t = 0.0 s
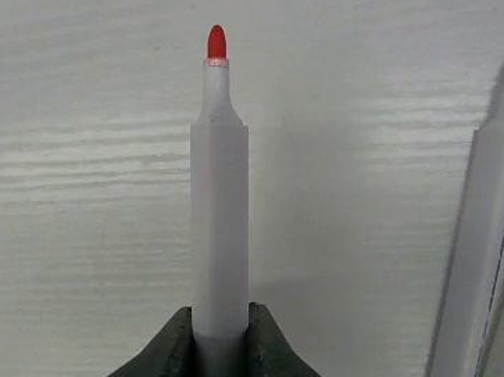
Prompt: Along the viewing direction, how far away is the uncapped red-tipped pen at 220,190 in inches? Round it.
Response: Around 5 inches

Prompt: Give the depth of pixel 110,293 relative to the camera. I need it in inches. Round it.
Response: Around 7 inches

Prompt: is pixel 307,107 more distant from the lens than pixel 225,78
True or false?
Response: True

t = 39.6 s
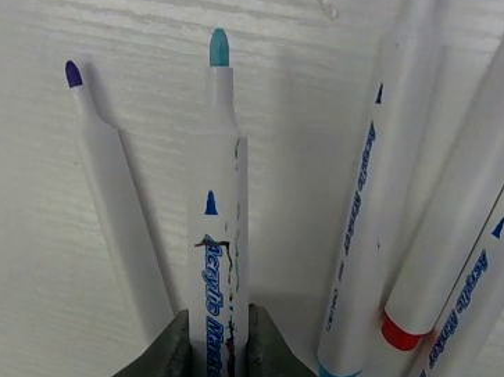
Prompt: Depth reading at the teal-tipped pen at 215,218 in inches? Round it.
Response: Around 4 inches

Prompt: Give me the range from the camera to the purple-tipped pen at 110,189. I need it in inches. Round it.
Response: Around 6 inches

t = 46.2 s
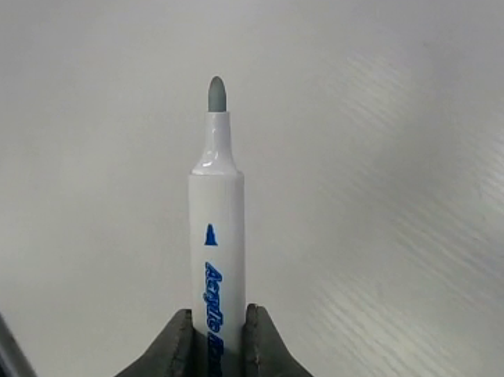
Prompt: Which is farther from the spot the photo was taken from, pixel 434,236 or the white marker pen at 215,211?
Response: Pixel 434,236

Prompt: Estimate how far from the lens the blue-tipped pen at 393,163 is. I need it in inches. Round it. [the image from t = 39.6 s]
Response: Around 5 inches

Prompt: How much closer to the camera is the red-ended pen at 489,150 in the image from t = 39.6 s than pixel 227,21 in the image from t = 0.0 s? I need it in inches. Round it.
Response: 2 inches

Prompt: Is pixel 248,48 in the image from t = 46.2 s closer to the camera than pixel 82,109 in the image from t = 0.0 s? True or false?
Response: False

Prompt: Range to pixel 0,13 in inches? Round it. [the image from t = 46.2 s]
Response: Around 20 inches

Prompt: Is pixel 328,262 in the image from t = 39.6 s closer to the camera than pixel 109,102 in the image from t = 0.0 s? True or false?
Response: True

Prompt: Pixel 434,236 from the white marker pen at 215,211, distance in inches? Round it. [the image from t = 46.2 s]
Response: Around 6 inches

